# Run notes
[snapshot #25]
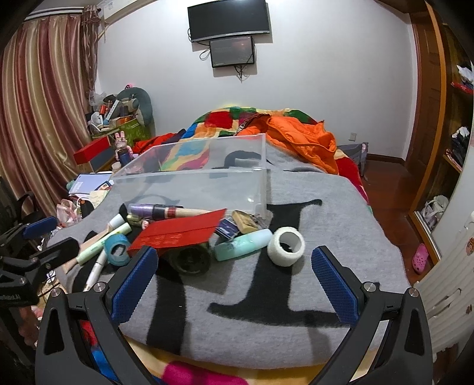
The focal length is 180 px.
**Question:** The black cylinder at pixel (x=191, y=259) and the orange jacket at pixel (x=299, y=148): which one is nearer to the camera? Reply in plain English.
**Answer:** The black cylinder, it seems.

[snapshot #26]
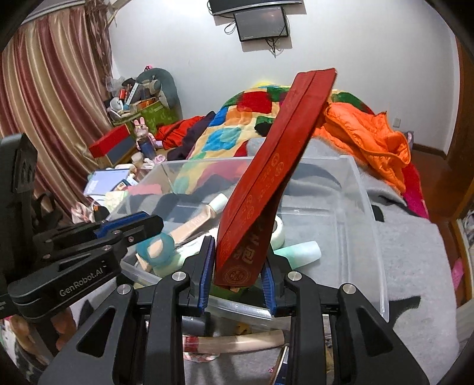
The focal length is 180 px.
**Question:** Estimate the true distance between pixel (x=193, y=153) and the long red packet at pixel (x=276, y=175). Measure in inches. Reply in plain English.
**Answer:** It comes to 24.8 inches.

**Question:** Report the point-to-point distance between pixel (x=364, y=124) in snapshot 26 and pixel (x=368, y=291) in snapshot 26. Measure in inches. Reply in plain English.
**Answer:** About 16.9 inches apart.

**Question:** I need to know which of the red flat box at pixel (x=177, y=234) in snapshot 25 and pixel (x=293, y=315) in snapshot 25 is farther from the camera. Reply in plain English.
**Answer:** It would be the red flat box at pixel (x=177, y=234) in snapshot 25.

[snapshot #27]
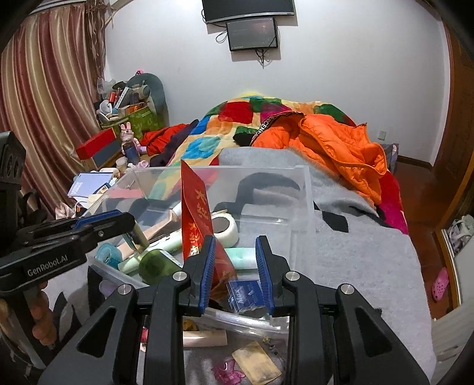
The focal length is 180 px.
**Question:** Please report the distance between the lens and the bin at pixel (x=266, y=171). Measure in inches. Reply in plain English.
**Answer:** I'd estimate 7.8 inches.

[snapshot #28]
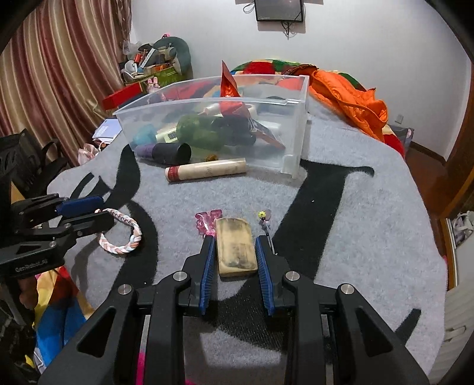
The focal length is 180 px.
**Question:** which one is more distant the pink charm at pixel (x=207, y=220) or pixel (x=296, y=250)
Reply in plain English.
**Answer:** That's the pink charm at pixel (x=207, y=220).

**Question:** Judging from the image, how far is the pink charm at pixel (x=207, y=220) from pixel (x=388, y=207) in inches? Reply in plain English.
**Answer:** I get 6.7 inches.

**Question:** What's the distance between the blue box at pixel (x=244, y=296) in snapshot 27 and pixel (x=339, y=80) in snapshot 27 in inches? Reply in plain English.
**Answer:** Approximately 67.6 inches.

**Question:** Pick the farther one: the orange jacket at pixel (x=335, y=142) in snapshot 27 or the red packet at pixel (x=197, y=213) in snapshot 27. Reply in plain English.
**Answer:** the orange jacket

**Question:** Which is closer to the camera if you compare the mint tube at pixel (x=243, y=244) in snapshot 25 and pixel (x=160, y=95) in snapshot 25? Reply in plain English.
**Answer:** I'd say the mint tube at pixel (x=243, y=244) in snapshot 25.

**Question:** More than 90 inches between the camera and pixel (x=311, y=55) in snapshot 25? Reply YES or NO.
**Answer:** NO.

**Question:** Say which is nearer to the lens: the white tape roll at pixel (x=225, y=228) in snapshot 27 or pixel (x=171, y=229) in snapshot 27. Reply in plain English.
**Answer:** The white tape roll at pixel (x=225, y=228) in snapshot 27 is nearer.

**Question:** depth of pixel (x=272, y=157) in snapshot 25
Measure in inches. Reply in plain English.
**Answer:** Approximately 20.7 inches.

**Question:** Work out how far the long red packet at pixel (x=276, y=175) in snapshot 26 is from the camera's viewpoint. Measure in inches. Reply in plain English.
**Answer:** Looks like 2.7 inches.

